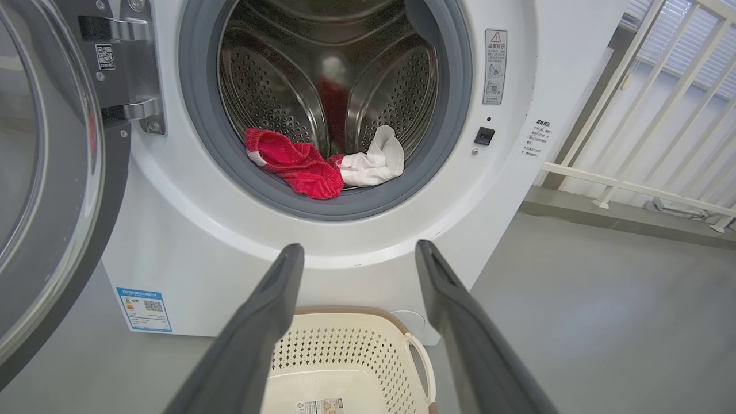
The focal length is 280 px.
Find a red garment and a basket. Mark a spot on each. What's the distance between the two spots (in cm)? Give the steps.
Red garment: pixel (292, 160), depth ≈ 40.5 cm
Basket: pixel (343, 370), depth ≈ 48.6 cm
Difference across the image ≈ 36.1 cm
Depth difference = 48.6 - 40.5 = 8.1 cm
Distance = √(difference across the image² + depth difference²) = √(36.1² + 8.1²) = 37.0 cm
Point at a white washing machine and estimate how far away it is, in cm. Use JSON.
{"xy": [146, 78], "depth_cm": 25.8}
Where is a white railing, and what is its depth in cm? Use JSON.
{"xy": [637, 154], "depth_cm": 112.4}
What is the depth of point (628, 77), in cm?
101.2
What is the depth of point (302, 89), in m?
0.56
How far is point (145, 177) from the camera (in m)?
0.30
